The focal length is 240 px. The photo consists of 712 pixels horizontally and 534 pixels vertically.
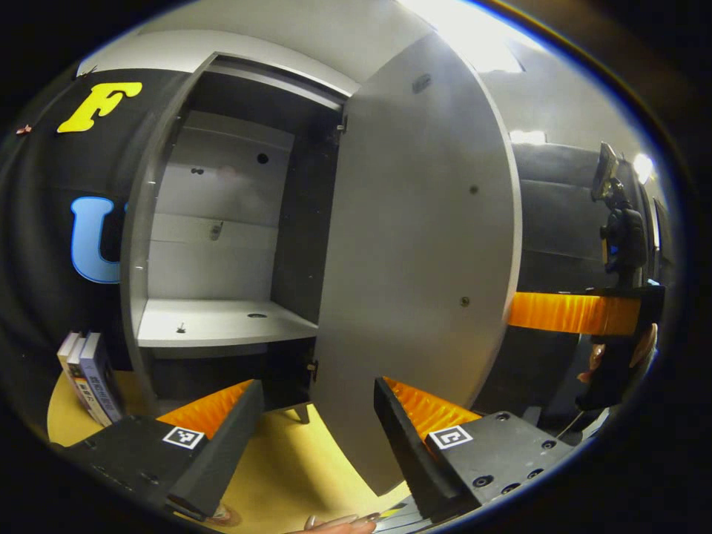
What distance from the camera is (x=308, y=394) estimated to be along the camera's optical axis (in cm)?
48.0

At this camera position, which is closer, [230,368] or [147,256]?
[147,256]

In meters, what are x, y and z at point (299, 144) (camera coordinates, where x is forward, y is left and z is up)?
(0.631, 0.160, 0.436)

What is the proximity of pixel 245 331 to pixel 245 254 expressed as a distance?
1.010 feet

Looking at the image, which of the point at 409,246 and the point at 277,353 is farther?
the point at 277,353

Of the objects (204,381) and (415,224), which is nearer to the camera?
(415,224)

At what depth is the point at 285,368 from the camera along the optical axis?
1.880 ft

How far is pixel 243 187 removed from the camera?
584mm

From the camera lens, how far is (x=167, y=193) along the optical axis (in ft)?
1.441

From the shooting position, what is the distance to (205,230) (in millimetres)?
519

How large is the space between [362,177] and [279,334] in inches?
14.42

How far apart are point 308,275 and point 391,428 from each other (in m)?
0.454

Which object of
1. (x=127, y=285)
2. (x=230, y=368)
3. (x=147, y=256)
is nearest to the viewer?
(x=127, y=285)

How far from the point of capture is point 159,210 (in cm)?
42.9

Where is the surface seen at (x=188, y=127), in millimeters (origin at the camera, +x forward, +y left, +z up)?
(430, 448, 462)

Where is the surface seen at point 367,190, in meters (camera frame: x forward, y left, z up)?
(0.403, -0.024, 0.153)

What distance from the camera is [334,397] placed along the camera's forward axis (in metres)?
0.415

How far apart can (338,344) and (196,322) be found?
0.282m

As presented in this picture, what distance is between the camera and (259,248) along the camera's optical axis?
635 mm

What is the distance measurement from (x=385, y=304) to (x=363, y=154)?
12.45 inches

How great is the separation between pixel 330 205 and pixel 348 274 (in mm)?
177

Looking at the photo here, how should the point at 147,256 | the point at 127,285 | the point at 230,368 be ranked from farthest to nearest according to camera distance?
the point at 230,368 → the point at 147,256 → the point at 127,285

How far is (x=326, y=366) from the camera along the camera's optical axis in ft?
1.454
